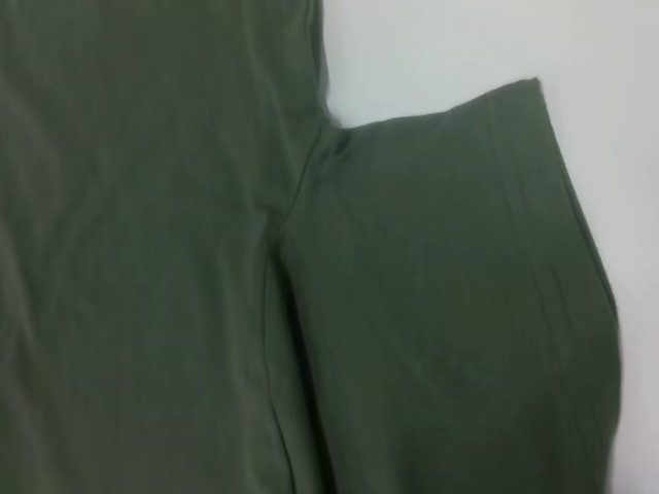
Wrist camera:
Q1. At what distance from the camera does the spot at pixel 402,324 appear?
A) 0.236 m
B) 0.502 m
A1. A) 0.236 m

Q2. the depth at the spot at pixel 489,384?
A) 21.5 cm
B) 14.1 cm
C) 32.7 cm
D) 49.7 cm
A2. A) 21.5 cm

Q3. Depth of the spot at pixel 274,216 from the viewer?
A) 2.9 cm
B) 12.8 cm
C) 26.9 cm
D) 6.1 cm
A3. C) 26.9 cm

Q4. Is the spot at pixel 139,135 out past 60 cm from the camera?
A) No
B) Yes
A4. A) No

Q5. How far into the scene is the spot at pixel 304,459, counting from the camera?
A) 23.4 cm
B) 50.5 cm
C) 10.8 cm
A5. A) 23.4 cm

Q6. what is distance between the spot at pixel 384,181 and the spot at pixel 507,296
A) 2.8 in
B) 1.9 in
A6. A) 2.8 in

